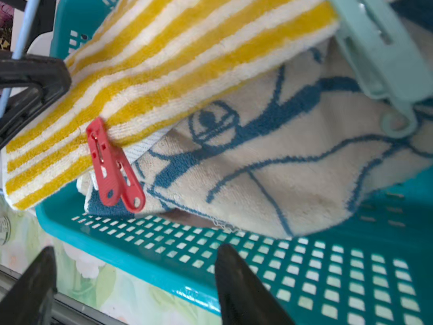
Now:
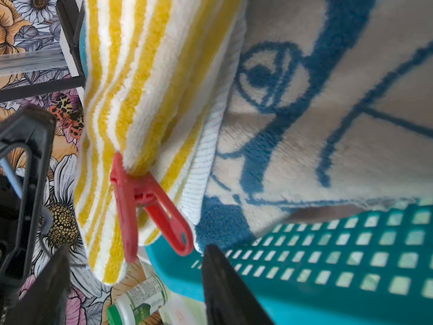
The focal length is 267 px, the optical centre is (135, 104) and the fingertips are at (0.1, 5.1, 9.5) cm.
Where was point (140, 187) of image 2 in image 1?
[116, 155]
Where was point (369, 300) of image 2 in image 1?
[193, 271]
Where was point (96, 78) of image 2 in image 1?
[109, 53]
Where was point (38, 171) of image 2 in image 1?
[32, 109]
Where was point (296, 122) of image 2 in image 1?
[211, 158]
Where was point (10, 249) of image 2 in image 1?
out of view
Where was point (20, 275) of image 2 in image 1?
out of view
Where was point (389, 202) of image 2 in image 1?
[229, 226]
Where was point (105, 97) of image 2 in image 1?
[120, 76]
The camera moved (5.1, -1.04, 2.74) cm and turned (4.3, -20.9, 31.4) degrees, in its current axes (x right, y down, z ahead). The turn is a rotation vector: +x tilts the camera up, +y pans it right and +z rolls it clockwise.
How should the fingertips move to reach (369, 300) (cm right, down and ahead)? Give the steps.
In image 1: (193, 271)
Lens distortion: small, but non-square pixels can throw off triangulation
Depth by eye ≈ 10.4 cm
Right of the camera ≈ 9.2 cm
Down from the camera ≈ 7.2 cm
From the fingertips = (right, down, depth) - fingertips = (9.2, 7.2, 10.4) - (0.1, 5.1, 9.5) = (9.1, 2.1, 0.9) cm
Between the fingers? no
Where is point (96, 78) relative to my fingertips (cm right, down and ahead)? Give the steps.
In image 1: (109, 53)
Lens distortion: small
Corrected for the turn = (109, 53) rotated by (-4.3, 20.9, -31.4) degrees = (185, 67)
Shift in x = 185 - 96 = 89 px
Pixels from centre = 185 - 135 = 50 px
Depth = (focal length · move right - pixels from centre · move ahead) / shift = (267 · 5.1 - 50 · 2.74) / 89 = (1361.7 - 137) / 89 = 1224.7 / 89 = 13.8 cm
Right of the camera = (x - centre x) · depth / focal length = (96 - 135) · 13.8 / 267 = -2.0 cm
Down from the camera = (y - centre y) · depth / focal length = (78 - 104) · 13.8 / 267 = -1.3 cm
From the fingertips = (right, down, depth) - fingertips = (-2.0, -1.3, 13.8) - (0.1, 5.1, 9.5) = (-2.1, -6.4, 4.3) cm
Between the fingers? no
